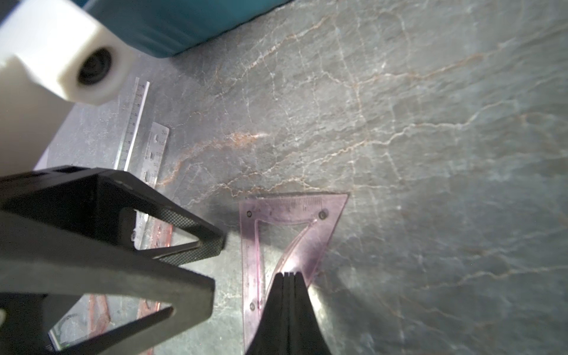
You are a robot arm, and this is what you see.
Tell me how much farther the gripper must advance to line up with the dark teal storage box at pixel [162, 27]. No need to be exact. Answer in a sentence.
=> I'd say 0.11 m.
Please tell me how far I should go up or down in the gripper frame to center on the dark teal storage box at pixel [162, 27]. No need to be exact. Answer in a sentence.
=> The up/down offset of the dark teal storage box at pixel [162, 27] from the tool axis, in the tool frame, is 0.11 m up.
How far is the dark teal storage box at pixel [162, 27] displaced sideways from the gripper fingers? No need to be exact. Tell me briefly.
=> Just about 0.09 m to the left.
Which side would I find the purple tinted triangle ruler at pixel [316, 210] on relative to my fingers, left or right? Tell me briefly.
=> Right for the purple tinted triangle ruler at pixel [316, 210].
